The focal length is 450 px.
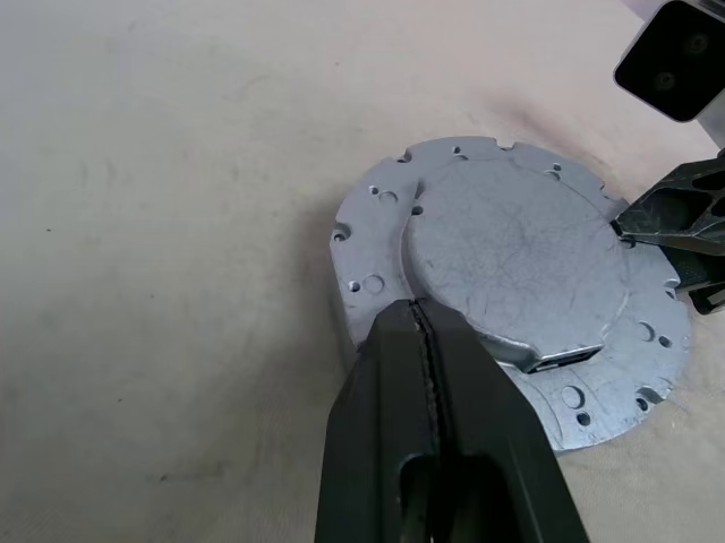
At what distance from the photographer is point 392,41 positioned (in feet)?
0.81

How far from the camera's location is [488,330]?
0.10 metres

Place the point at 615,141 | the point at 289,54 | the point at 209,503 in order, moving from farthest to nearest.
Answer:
the point at 615,141 > the point at 289,54 > the point at 209,503

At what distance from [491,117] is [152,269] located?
188 millimetres

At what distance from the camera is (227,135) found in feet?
0.53

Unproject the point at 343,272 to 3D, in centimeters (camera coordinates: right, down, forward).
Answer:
(-0.5, -0.2, 11.0)

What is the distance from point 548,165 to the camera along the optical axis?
13.8 cm

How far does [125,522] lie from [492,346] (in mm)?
84

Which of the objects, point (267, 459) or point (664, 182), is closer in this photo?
point (267, 459)

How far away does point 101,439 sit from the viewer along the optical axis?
0.313ft

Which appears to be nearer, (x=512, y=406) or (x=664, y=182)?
(x=512, y=406)

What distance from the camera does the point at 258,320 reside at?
12.3cm

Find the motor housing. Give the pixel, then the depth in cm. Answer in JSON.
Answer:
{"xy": [510, 307], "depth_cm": 10.5}

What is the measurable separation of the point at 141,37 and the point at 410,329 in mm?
172

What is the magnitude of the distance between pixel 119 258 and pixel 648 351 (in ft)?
0.45

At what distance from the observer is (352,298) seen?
0.348ft

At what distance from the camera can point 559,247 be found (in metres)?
0.12

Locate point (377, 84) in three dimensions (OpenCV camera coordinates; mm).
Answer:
(6, -94, 215)
